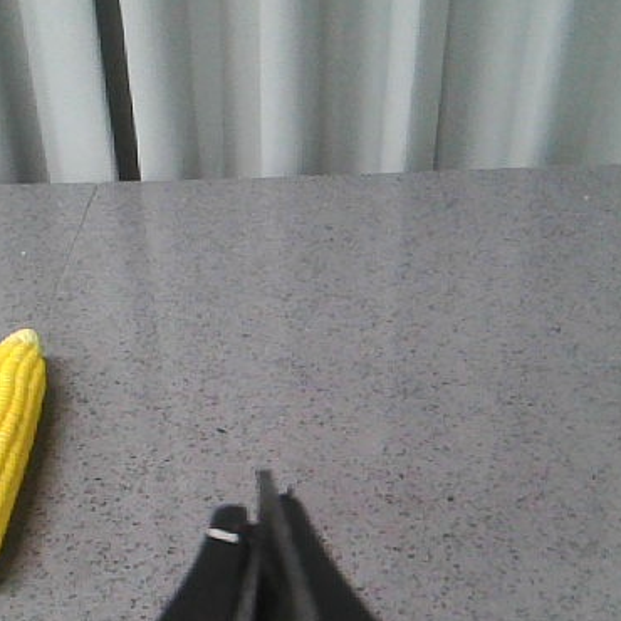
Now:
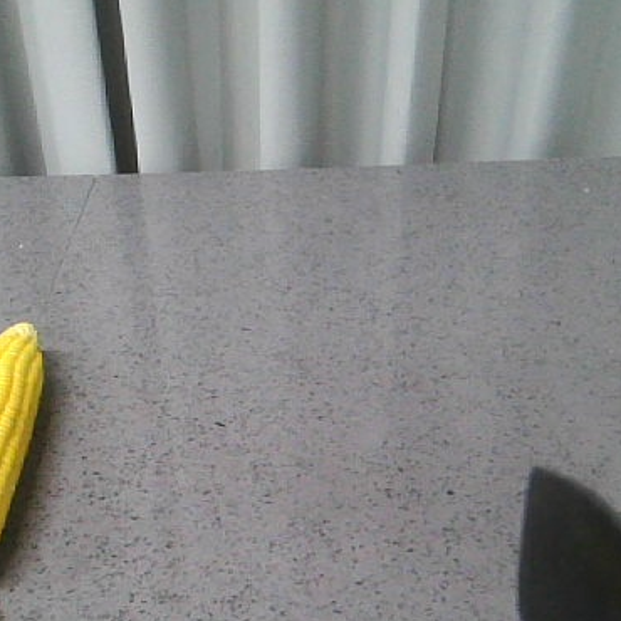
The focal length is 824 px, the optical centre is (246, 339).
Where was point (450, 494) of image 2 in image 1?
[451, 500]
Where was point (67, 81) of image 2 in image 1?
[70, 88]
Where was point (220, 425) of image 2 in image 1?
[221, 431]
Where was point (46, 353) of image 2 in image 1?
[48, 359]
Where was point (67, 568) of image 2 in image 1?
[69, 573]
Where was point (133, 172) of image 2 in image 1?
[134, 179]
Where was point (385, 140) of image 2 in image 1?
[385, 146]
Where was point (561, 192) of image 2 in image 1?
[561, 198]
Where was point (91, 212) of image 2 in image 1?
[93, 218]
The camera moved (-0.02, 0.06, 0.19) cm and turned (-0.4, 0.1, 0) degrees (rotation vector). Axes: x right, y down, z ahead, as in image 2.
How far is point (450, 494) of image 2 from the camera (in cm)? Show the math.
In image 1: (451, 500)
Lens distortion: small
With the camera's turn undone = (451, 500) rotated by (0.4, -0.1, 0) degrees = (449, 494)
Disparity in x = 449 − 450 = -1 px, too small to triangulate
Depth ≈ 39.8 cm
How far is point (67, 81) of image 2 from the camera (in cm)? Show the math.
In image 1: (70, 88)
Lens distortion: small
With the camera's turn undone = (70, 88) rotated by (0.4, -0.1, 0) degrees = (68, 82)
Disparity in x = 68 − 67 = 1 px, too small to triangulate
Depth ≈ 70.6 cm
